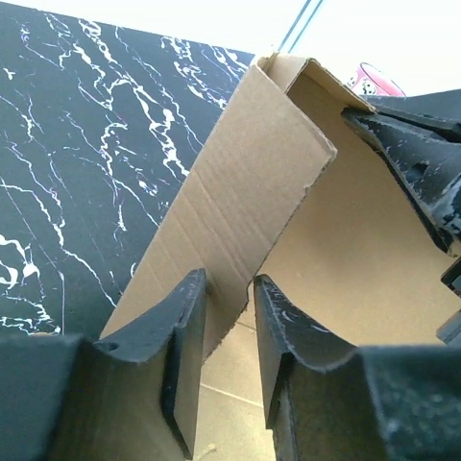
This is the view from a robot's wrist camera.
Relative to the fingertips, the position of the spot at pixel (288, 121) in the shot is higher.
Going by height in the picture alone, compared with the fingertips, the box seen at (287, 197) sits higher.
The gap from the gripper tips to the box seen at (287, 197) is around 4.4 centimetres.
